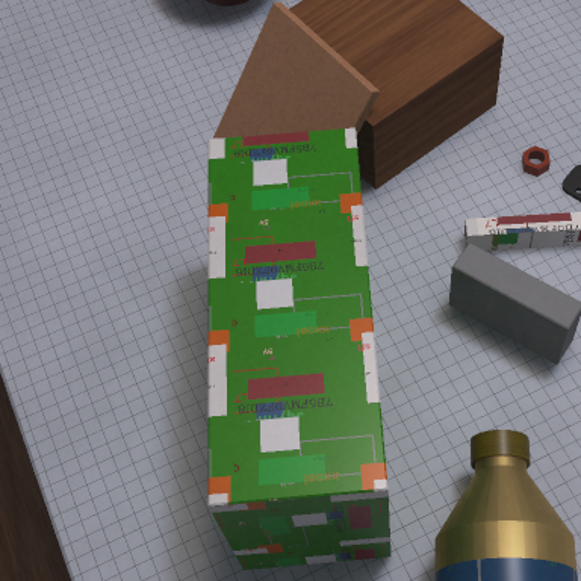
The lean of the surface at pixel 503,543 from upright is 83°.
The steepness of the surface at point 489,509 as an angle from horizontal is 36°.
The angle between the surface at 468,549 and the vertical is 55°.
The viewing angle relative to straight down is 30°.
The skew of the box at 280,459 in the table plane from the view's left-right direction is 88°.
